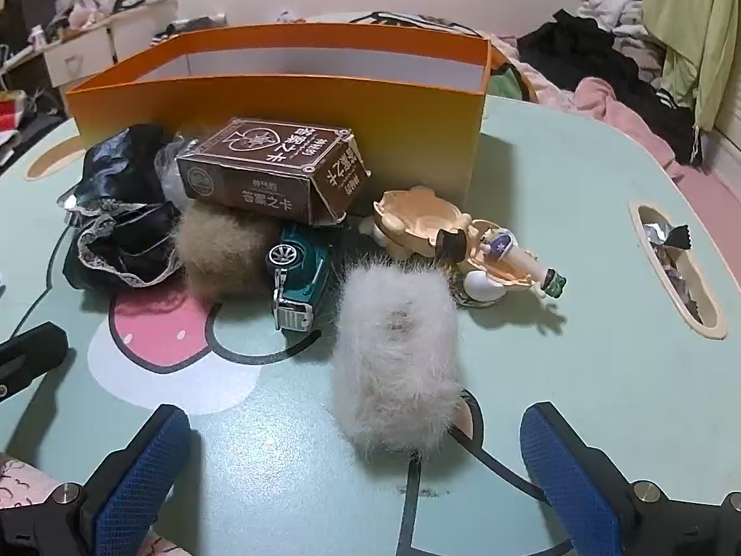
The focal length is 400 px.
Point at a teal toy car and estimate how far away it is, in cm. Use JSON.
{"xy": [299, 269], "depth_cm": 12.2}
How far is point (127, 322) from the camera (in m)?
0.141
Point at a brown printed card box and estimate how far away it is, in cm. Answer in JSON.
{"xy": [269, 167], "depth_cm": 12.4}
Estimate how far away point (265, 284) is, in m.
0.148
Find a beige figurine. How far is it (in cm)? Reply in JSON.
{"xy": [434, 226], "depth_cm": 14.1}
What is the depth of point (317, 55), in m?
0.245
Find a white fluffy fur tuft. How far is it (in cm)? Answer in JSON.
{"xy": [397, 359], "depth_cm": 8.9}
